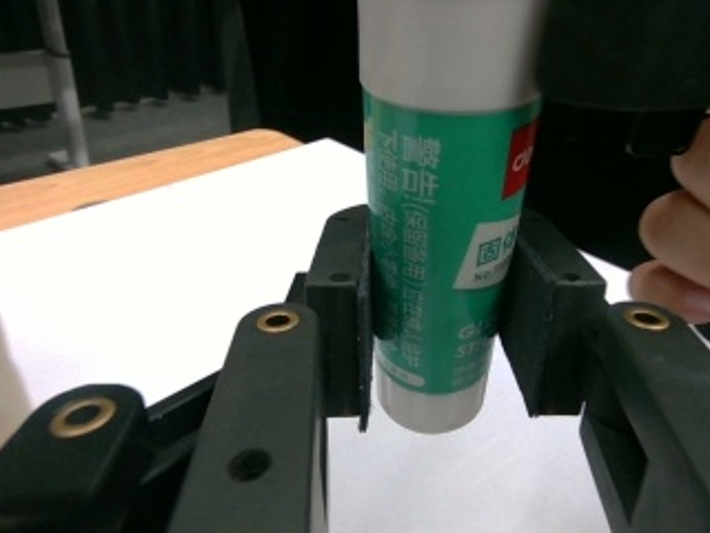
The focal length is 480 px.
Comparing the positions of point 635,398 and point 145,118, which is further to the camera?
point 145,118

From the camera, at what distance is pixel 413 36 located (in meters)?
0.066

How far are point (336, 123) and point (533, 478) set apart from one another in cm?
113.1

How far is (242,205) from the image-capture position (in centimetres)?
40.3

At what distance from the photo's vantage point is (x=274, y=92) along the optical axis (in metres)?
1.349

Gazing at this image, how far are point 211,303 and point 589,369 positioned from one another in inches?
10.11

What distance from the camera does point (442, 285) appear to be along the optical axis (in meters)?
0.089

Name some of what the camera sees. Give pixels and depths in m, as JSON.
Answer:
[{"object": "glue stick", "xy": [444, 223], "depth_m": 0.081}]

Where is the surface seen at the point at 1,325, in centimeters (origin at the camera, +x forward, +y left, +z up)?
(14.6, 10.0, -1.7)

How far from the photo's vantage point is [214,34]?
2441 millimetres

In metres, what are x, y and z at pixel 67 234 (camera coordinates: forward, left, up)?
(0.340, 0.191, 0.022)

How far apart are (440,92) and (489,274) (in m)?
0.036

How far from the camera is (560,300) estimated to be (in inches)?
3.04

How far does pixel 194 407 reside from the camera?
0.240 feet

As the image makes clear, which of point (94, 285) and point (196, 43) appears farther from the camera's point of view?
point (196, 43)

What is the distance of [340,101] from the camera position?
3.947 ft

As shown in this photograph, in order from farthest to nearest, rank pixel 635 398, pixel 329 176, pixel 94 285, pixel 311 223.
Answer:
pixel 329 176 > pixel 311 223 > pixel 94 285 > pixel 635 398

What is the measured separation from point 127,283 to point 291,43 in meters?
1.108
